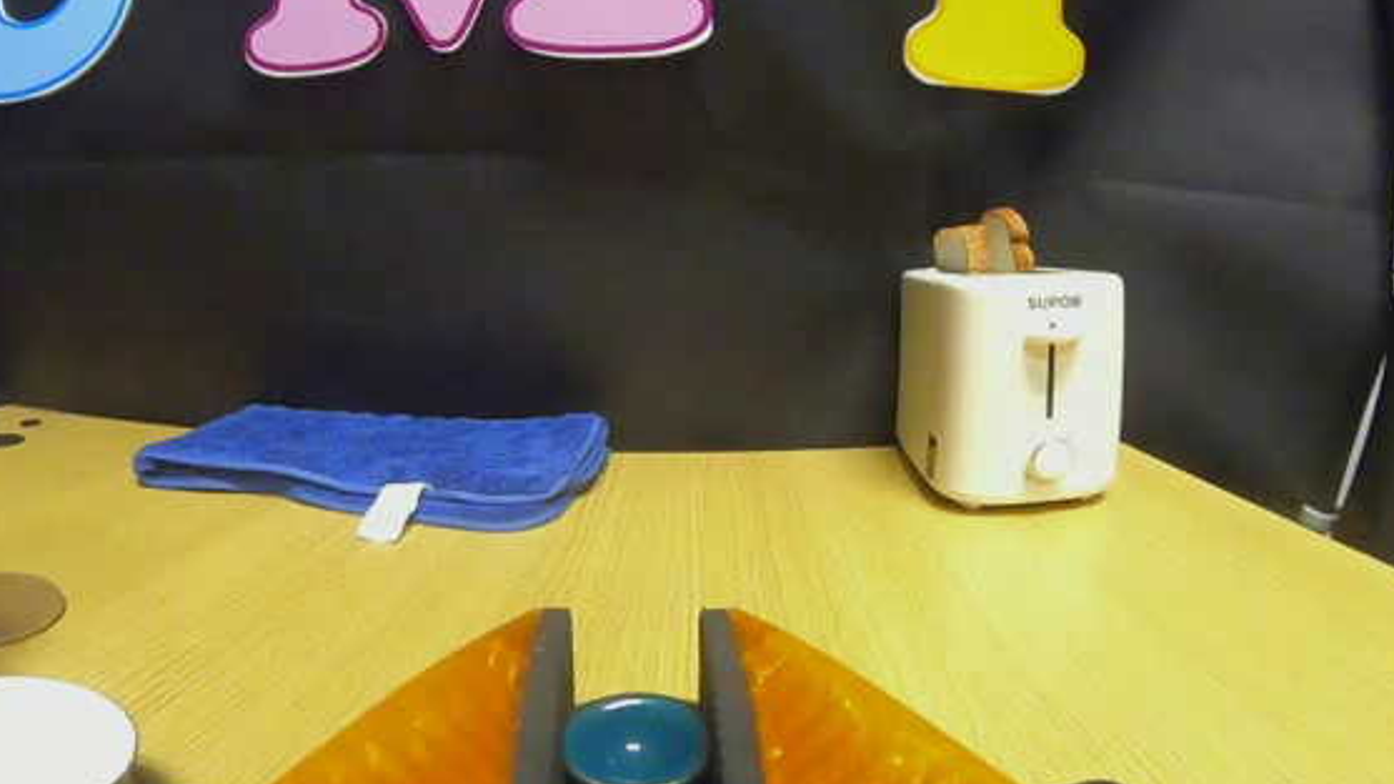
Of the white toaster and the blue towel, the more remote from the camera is the blue towel.
